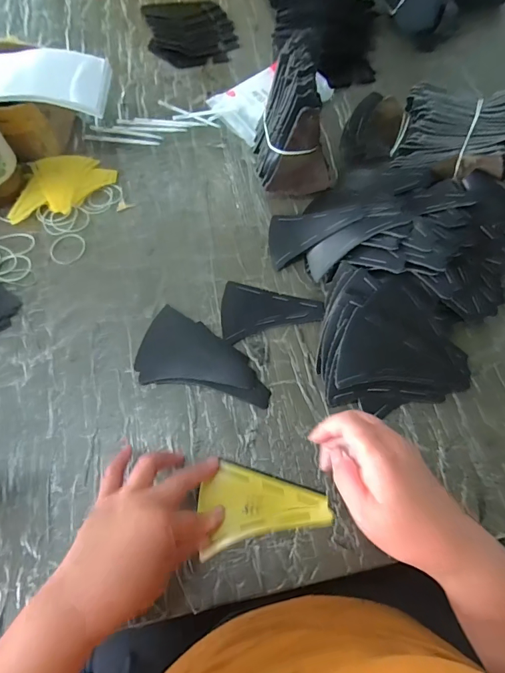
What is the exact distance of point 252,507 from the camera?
0.371 metres

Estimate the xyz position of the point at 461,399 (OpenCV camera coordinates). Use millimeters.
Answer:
(227, 68, 422)

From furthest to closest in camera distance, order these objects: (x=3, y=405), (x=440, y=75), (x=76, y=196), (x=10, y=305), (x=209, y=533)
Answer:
(x=440, y=75) > (x=76, y=196) > (x=10, y=305) > (x=3, y=405) > (x=209, y=533)

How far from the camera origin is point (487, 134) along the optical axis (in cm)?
48.9

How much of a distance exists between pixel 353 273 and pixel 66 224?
37.5cm

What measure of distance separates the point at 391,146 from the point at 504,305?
0.856ft

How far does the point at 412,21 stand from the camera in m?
0.651

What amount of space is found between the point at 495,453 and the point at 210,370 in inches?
12.10

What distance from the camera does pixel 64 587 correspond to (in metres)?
0.277

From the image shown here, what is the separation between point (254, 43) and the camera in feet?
2.206

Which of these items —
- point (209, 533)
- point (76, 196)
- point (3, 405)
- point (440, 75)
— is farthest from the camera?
point (440, 75)

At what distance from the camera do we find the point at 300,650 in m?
0.323

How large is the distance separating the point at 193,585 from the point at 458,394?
32.7cm

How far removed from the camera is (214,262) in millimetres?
498

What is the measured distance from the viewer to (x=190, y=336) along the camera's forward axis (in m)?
0.452

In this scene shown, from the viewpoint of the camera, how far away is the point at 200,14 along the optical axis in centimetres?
69.7

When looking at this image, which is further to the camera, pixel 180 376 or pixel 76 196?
pixel 76 196

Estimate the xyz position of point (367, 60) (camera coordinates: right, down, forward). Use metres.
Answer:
(0.192, -0.461, 0.651)

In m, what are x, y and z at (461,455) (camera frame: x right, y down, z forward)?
(0.213, 0.121, 0.398)

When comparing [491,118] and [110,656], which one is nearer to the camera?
[110,656]

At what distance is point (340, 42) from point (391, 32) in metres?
0.094

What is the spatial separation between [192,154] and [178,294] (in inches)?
9.39

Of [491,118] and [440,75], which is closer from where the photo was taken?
[491,118]
